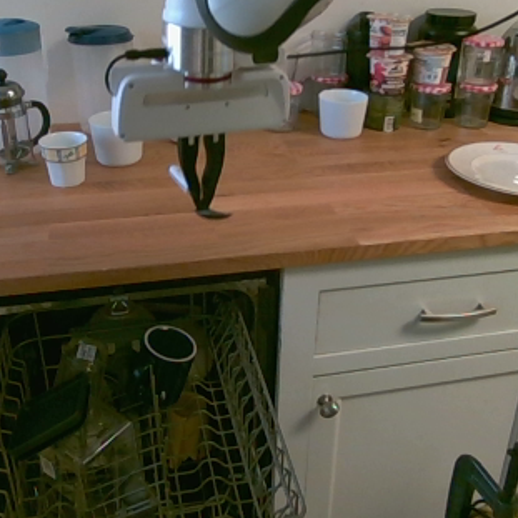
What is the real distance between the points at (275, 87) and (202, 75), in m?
0.094
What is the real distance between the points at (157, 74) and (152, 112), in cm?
4.3
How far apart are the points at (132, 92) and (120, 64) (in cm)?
3.2
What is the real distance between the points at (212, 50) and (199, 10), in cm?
10.4
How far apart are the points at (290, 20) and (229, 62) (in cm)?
15.1
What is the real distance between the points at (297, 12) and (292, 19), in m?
0.007
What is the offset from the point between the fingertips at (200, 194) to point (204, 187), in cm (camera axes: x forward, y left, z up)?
-0.7, -0.4, 0.8
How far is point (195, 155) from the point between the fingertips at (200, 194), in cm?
6.0
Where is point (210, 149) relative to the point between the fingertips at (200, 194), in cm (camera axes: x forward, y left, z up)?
-3.7, -1.3, 5.3
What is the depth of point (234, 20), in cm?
56.9
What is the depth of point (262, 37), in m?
0.577
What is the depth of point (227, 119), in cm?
76.5
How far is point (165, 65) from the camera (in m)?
0.720
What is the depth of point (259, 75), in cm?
75.2
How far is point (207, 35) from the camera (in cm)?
68.6
